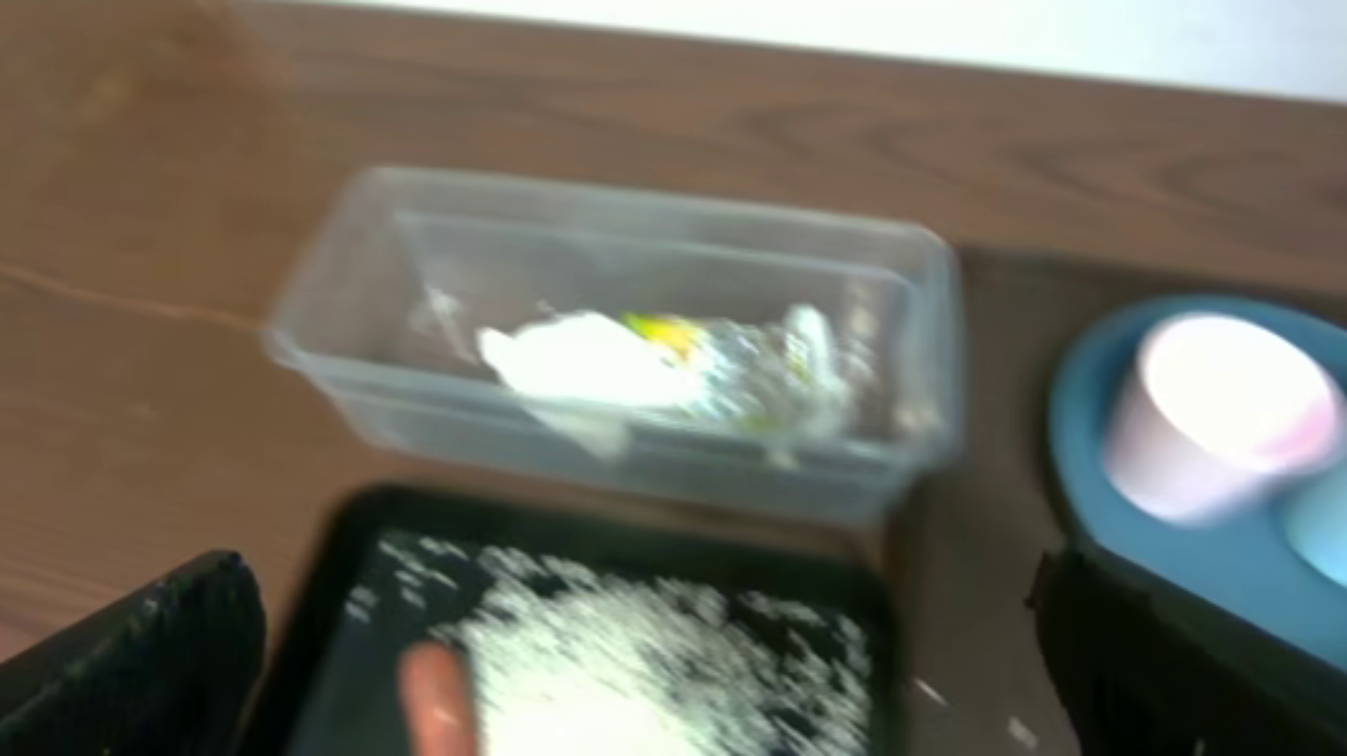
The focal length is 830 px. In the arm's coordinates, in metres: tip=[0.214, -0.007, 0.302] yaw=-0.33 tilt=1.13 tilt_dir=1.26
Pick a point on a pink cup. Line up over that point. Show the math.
Pink cup: pixel (1231, 412)
Where the gripper would land: below the image
Offset right in the image ≈ 0.262 m
Offset up in the image ≈ 0.162 m
Image right, in the arm's axes = (cos(yaw), sin(yaw)) = (cos(-0.33), sin(-0.33)) = (0.946, -0.324)
Image up, in the arm's axes = (-sin(yaw), cos(yaw)) = (0.324, 0.946)
Move = offset right × image right + offset up × image up = 0.262 × (0.946, -0.324) + 0.162 × (0.324, 0.946) = (0.300, 0.068) m
New position = tip + move = (0.214, -0.007) + (0.300, 0.068) = (0.514, 0.061) m
Distance to move = √(0.300² + 0.068²) = 0.308 m
Lined up before moving (within 0.02 m)? 0.308 ≥ 0.02, so no
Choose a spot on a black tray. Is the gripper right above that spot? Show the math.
Black tray: pixel (328, 703)
Where the gripper would land: below the image
Offset right in the image ≈ -0.151 m
Offset up in the image ≈ 0.055 m
Image right, in the arm's axes = (cos(yaw), sin(yaw)) = (cos(-0.33), sin(-0.33)) = (0.946, -0.324)
Image up, in the arm's axes = (-sin(yaw), cos(yaw)) = (0.324, 0.946)
Move = offset right × image right + offset up × image up = -0.151 × (0.946, -0.324) + 0.055 × (0.324, 0.946) = (-0.125, 0.101) m
New position = tip + move = (0.214, -0.007) + (-0.125, 0.101) = (0.089, 0.094) m
Distance to move = √((-0.125)² + 0.101²) = 0.161 m
Lined up (within 0.02 m)? 0.161 ≥ 0.02, so no
